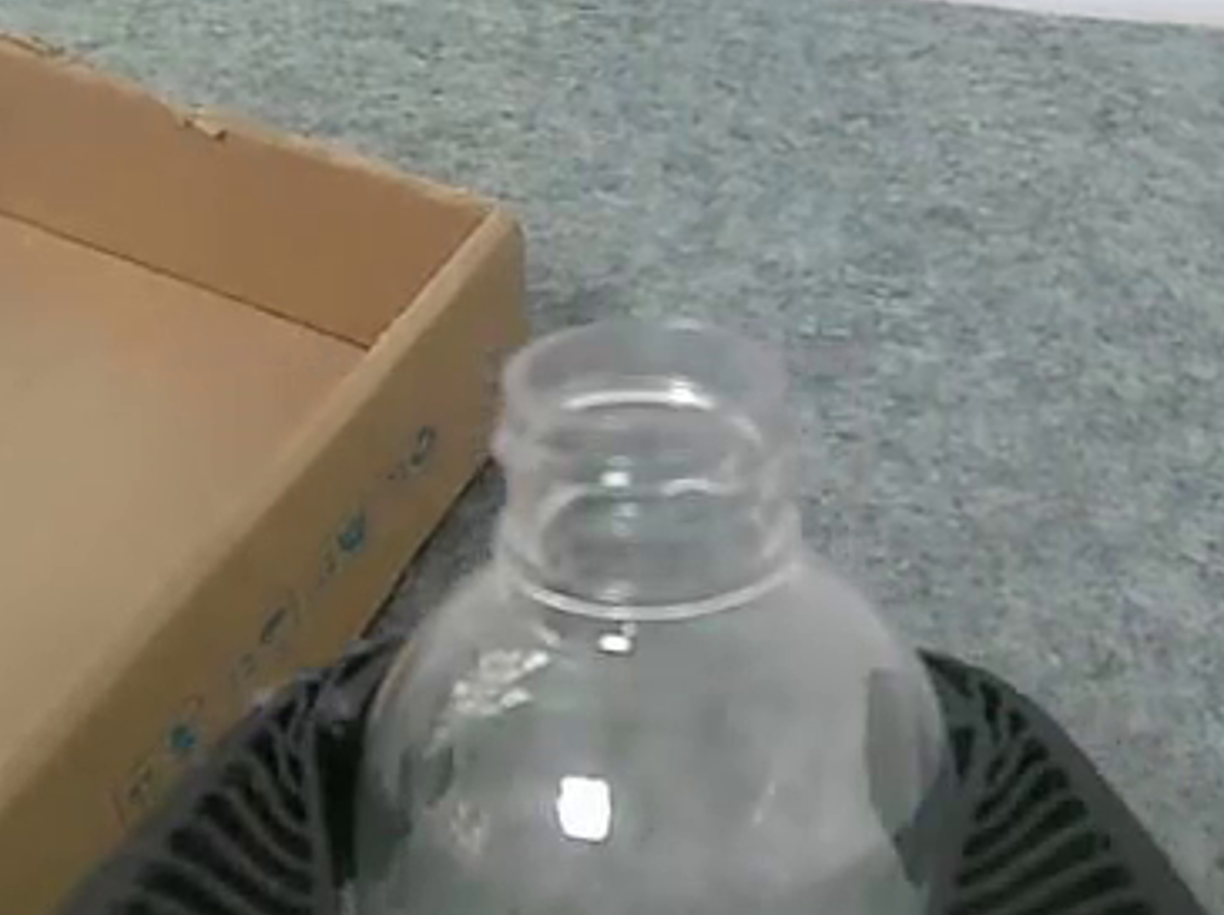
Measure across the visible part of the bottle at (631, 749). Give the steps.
True size ~ 4.3 cm
Edges: (367, 749), (943, 749)
Size in the image = 943 - 367 = 576 px
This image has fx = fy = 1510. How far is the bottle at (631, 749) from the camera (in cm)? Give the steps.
Depth = focal length * true size / size in the image = 1510 * 4.3 / 576 = 11.3 cm
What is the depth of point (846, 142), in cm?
36.8
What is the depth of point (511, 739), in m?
0.11
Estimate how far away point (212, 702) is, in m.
0.22
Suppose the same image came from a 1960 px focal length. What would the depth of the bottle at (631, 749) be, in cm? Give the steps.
Depth = focal length * true size / size in the image = 1960 * 4.3 / 576 = 14.6 cm
